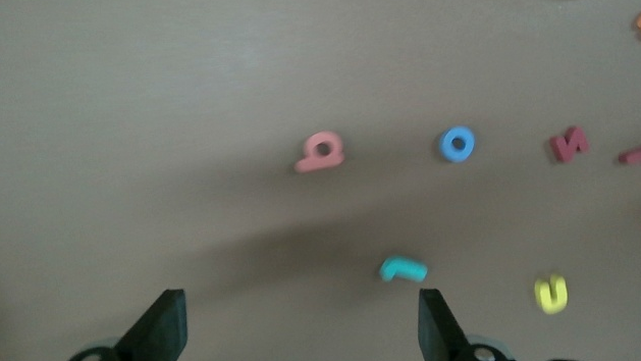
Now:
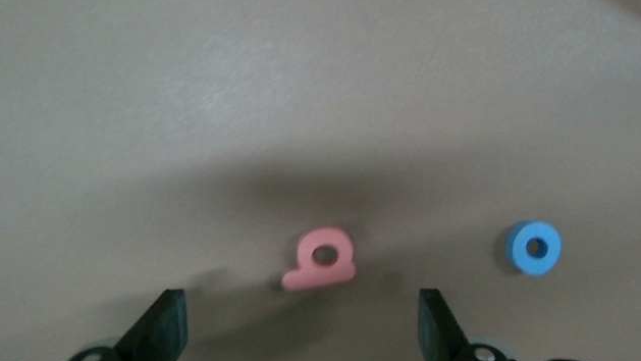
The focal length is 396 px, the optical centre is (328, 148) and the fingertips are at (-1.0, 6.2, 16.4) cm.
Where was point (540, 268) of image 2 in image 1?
[461, 157]
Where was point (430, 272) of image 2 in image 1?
[392, 161]
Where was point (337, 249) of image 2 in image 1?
[332, 144]
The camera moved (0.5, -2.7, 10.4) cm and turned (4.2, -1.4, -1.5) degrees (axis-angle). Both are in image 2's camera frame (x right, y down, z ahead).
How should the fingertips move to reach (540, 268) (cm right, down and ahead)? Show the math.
Match in image 1: (461, 157)
Lens distortion: small
Without the rotation = (461, 157) rotated by (-4.2, 1.4, 1.5) degrees = (472, 190)
Shift in y = 190 - 268 = -78 px
Pixels from centre = 190 - 148 = 42 px
Depth = (focal length · move down - pixels from centre · move ahead) / shift = (396 · (-2.7) - 42 · 10.4) / (-78) = (-1069.2 - 436.8) / (-78) = -1506 / (-78) = 19.3 cm
Right of the camera ≈ 10.4 cm
Down from the camera ≈ 6.0 cm
Offset = (right, down, depth) - fingertips = (10.4, 6.0, 19.3) - (-1.0, 6.2, 16.4) = (11.4, -0.2, 2.9) cm
Between the fingers? no
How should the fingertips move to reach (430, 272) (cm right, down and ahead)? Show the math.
Match in image 1: (392, 161)
Lens distortion: small
Without the rotation = (392, 161) rotated by (-4.2, 1.4, 1.5) degrees = (402, 192)
Shift in y = 192 - 272 = -80 px
Pixels from centre = 192 - 148 = 44 px
Depth = (focal length · move down - pixels from centre · move ahead) / shift = (396 · (-2.7) - 44 · 10.4) / (-80) = (-1069.2 - 457.6) / (-80) = -1526.8 / (-80) = 19.1 cm
Right of the camera = (x - centre x) · depth / focal length = (430 - 328) · 19.1 / 396 = 4.9 cm
Down from the camera = (y - centre y) · depth / focal length = (272 - 148) · 19.1 / 396 = 6.0 cm
Offset = (right, down, depth) - fingertips = (4.9, 6.0, 19.1) - (-1.0, 6.2, 16.4) = (5.9, -0.2, 2.7) cm
Between the fingers? no
